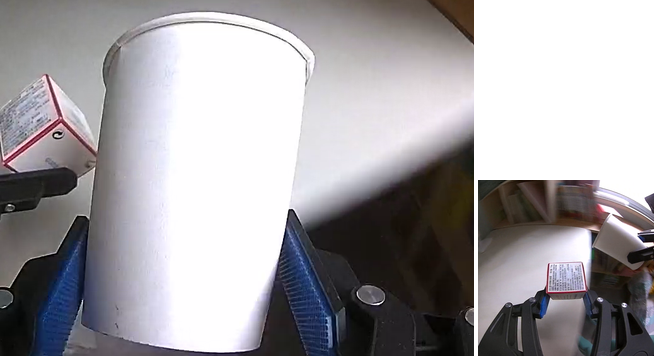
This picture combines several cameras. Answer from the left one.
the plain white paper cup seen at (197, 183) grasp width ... 2 inches
